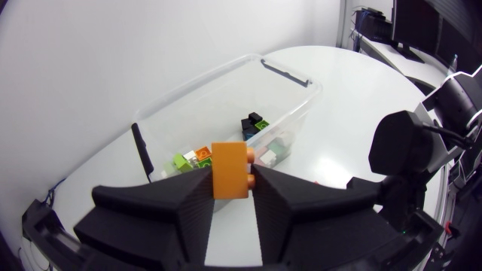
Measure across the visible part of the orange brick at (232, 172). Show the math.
Real size ≈ 3.4 cm
Opposite edges: (232, 141), (233, 199)
Apparent size = √((233 − 232)² + (199 − 141)²) = 58 px
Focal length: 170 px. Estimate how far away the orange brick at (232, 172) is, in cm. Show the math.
Depth = focal length × real size / apparent size = 170 × 3.4 / 58 = 10.0 cm
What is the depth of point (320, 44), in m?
1.053
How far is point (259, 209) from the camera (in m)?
0.082
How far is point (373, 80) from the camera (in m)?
0.527
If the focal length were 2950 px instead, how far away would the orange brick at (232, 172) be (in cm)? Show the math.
Depth = focal length × real size / apparent size = 2950 × 3.4 / 58 = 172.9 cm
